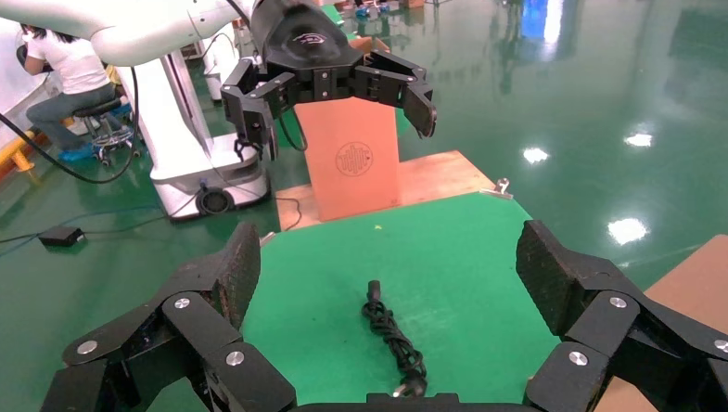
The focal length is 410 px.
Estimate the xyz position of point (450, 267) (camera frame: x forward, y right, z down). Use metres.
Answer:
(0.737, 0.158, 0.113)

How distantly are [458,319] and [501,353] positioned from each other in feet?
0.27

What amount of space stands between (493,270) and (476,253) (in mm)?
53

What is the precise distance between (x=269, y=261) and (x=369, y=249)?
0.20 metres

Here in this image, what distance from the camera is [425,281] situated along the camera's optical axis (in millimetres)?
710

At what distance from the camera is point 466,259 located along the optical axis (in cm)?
75.4

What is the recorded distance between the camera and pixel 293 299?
2.286 ft

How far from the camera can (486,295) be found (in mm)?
673

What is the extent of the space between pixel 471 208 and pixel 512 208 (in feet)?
0.29

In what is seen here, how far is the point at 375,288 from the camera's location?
67.9 centimetres

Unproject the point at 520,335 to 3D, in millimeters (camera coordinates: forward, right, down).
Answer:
(603, 237, 195)

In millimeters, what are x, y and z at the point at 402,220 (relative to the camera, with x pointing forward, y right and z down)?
(866, 84, 31)

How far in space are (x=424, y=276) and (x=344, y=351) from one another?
8.06 inches

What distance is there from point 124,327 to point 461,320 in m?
0.60

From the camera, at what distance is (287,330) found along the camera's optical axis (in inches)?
25.24

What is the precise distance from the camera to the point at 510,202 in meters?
0.90

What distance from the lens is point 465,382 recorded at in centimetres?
54.5

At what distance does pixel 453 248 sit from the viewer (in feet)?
2.57
